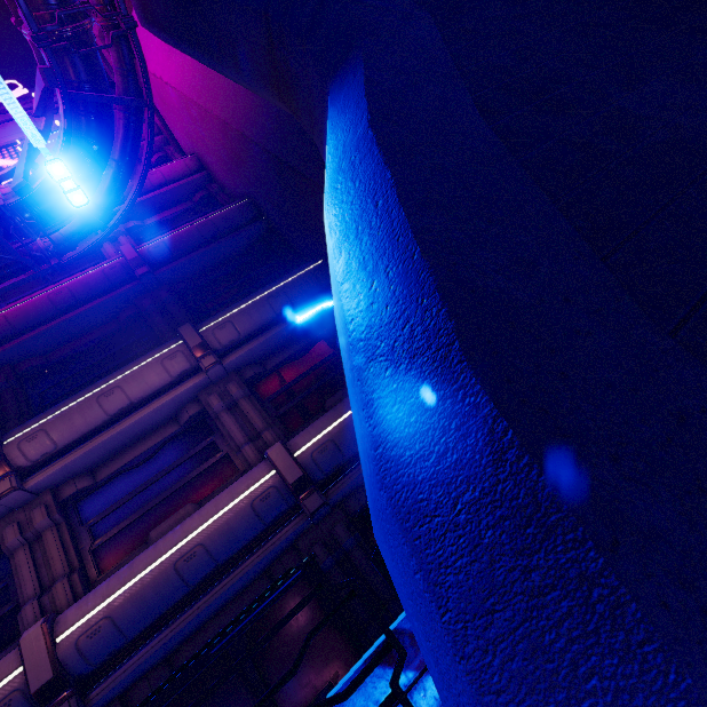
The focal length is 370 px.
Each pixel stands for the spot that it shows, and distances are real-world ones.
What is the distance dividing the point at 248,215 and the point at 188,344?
6.24 metres

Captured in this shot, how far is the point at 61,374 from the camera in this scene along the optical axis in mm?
11080

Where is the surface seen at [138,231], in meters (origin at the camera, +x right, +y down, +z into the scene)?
(-8.85, -5.03, 14.91)

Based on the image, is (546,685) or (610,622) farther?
(546,685)

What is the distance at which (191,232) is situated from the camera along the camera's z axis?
12839 millimetres

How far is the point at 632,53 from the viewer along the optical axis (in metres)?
2.98

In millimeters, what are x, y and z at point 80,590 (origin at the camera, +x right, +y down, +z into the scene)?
(-5575, 4841, 7464)

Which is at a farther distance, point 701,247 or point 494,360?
point 701,247

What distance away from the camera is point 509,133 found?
229cm

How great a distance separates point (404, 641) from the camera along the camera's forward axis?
9.55 ft

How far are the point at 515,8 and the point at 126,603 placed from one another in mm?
10395

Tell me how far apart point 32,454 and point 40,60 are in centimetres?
1102

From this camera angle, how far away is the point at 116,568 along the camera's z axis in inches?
311

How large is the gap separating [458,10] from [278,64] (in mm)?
2076

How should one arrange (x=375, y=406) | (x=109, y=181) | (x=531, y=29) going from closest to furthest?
(x=375, y=406)
(x=531, y=29)
(x=109, y=181)

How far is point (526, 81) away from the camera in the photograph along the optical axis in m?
2.73

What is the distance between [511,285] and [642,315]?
35 centimetres

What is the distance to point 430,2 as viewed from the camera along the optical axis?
4.03m

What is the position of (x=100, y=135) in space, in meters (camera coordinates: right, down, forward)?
(-7.82, -6.72, 11.09)

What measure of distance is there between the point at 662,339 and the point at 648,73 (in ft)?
9.96

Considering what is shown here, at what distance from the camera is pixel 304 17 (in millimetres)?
3470

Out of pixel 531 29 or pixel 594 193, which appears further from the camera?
pixel 531 29

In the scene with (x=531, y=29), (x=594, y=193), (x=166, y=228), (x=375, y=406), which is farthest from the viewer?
(x=166, y=228)
